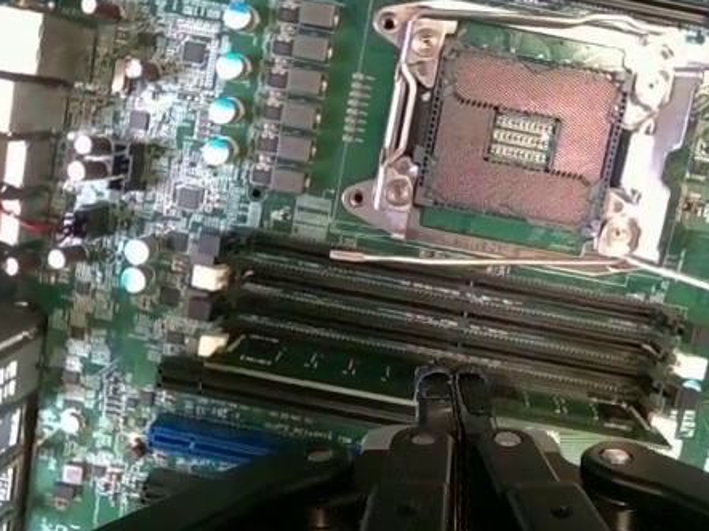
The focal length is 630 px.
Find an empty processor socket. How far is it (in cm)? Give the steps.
Location: (522, 144)
Endpoints: (428, 123), (613, 153)
Size in the image = √((613 - 428)² + (153 - 123)²) = 187 px
Real size ≈ 5.8 cm
Distance from the camera = focal length · real size / size in the image = 630 · 5.8 / 187 = 19.5 cm
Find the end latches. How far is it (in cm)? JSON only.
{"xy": [690, 368], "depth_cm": 18.7}
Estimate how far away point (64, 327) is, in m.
0.210
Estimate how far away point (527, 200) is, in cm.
19.8
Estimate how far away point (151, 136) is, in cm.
20.1
